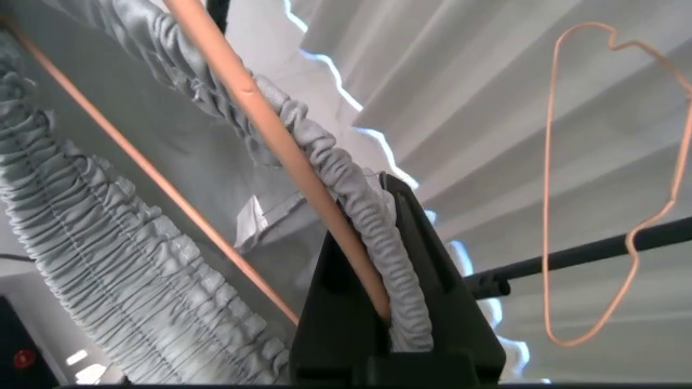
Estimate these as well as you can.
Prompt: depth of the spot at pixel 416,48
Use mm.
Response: 1146 millimetres.

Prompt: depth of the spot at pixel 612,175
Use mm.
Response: 872 millimetres.

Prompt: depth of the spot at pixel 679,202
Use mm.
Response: 784 millimetres.

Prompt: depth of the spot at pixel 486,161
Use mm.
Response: 1117 millimetres.

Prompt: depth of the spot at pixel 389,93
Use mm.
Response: 1311 millimetres.

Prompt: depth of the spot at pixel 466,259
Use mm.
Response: 1390 millimetres.

